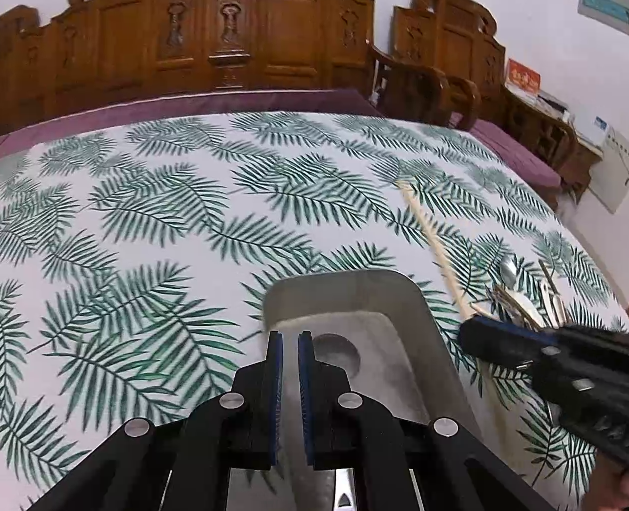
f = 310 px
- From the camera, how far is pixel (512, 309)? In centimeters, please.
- 28.1 centimeters
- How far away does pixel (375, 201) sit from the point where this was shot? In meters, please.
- 0.403 meters
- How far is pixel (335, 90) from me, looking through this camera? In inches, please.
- 45.6 inches
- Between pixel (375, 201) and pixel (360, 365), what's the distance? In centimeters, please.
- 23.9 centimeters
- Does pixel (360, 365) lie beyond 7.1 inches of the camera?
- yes
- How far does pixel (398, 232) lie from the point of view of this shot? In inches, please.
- 14.3 inches
